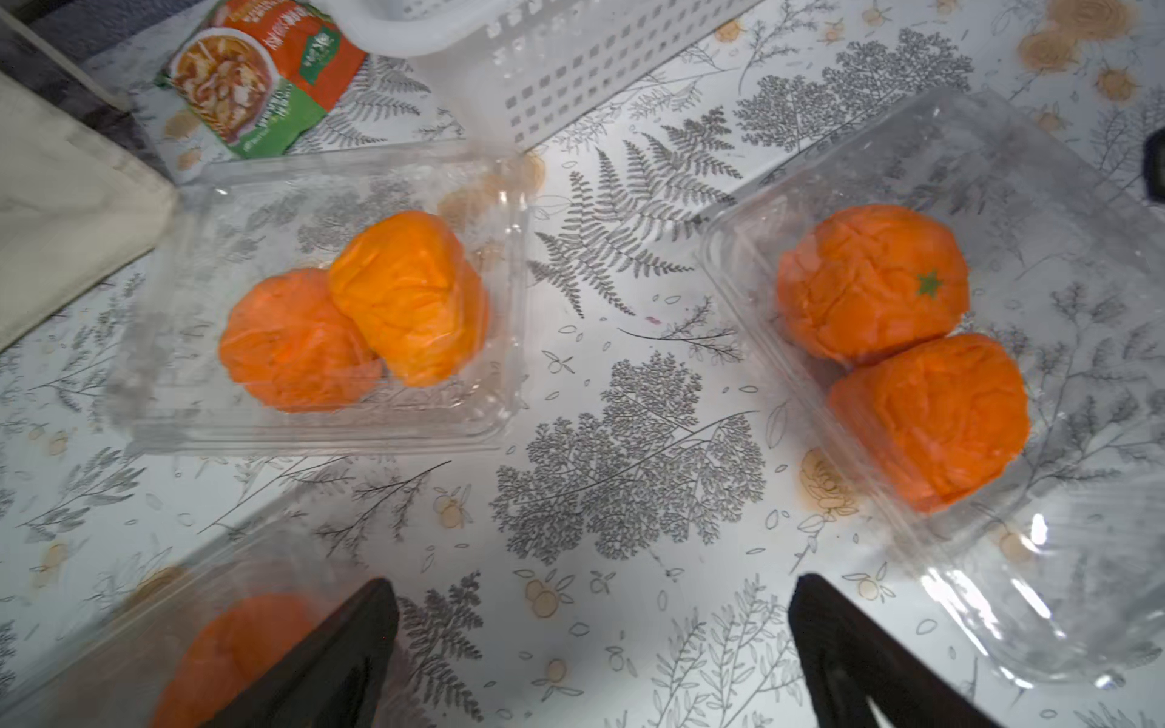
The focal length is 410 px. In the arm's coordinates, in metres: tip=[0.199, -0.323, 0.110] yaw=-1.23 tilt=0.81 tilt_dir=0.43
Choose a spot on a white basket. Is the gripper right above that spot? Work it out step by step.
White basket: at (519, 64)
Going straight down, the gripper lands at: (608, 555)
Offset right in the image: about -0.036 m
Offset up in the image: about 0.206 m
Image right, in the arm's axes = (cos(yaw), sin(yaw)) = (cos(-1.23), sin(-1.23)) = (0.334, -0.942)
Image up, in the arm's axes = (-sin(yaw), cos(yaw)) = (0.942, 0.334)
Move = offset right * image right + offset up * image up = -0.036 * (0.334, -0.942) + 0.206 * (0.942, 0.334) = (0.182, 0.103) m
Target = tip + move = (0.199, -0.323) + (0.182, 0.103) = (0.381, -0.220) m
Length of the move = sqrt(0.182^2 + 0.103^2) = 0.209 m
Lined up (within 0.02 m)? 0.209 >= 0.02, so no
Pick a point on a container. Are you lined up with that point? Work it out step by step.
Container: at (273, 216)
Going straight down, the gripper lands at: (608, 555)
Offset right in the image: about -0.222 m
Offset up in the image: about 0.193 m
Image right, in the arm's axes = (cos(yaw), sin(yaw)) = (cos(-1.23), sin(-1.23)) = (0.334, -0.942)
Image up, in the arm's axes = (-sin(yaw), cos(yaw)) = (0.942, 0.334)
Move = offset right * image right + offset up * image up = -0.222 * (0.334, -0.942) + 0.193 * (0.942, 0.334) = (0.108, 0.274) m
Target = tip + move = (0.199, -0.323) + (0.108, 0.274) = (0.307, -0.049) m
Length of the move = sqrt(0.108^2 + 0.274^2) = 0.295 m
Lined up (within 0.02 m)? 0.295 >= 0.02, so no
